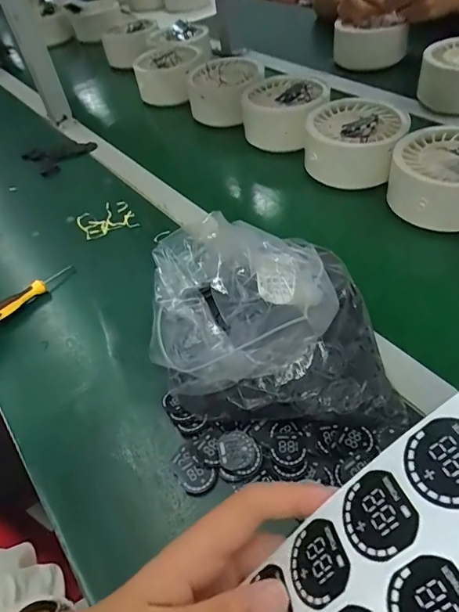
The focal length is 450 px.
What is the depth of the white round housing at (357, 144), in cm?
62.9
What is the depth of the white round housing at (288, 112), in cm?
70.7
